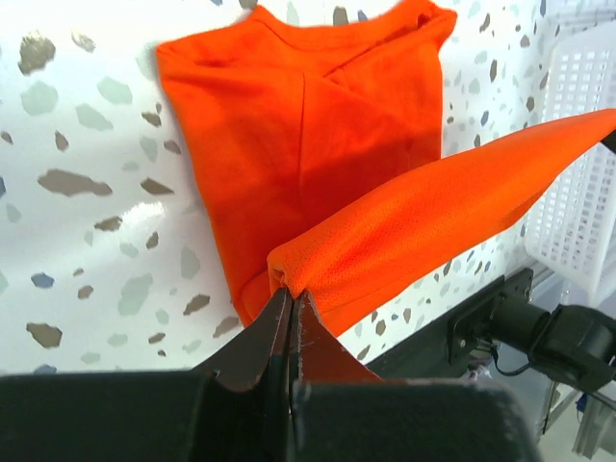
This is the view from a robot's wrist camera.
(1) I want the one farther from the camera, the spot at pixel (470, 184) or the spot at pixel (409, 67).
Solution: The spot at pixel (409, 67).
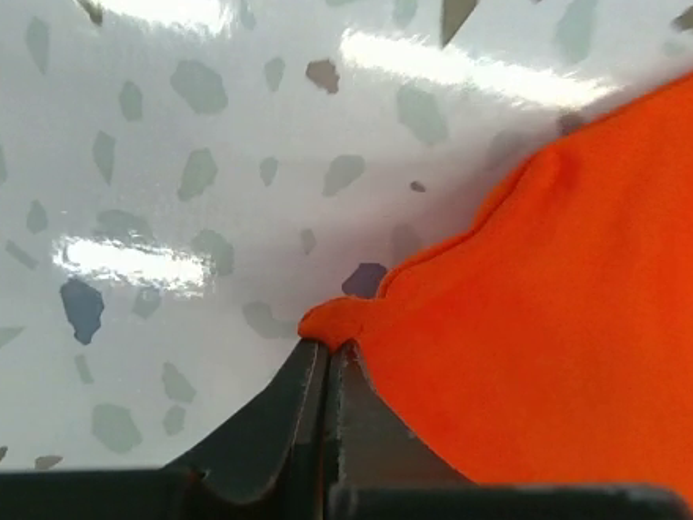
(2) I want the one farther from the camera, the spot at pixel (630, 421) or the spot at pixel (151, 164).
Solution: The spot at pixel (630, 421).
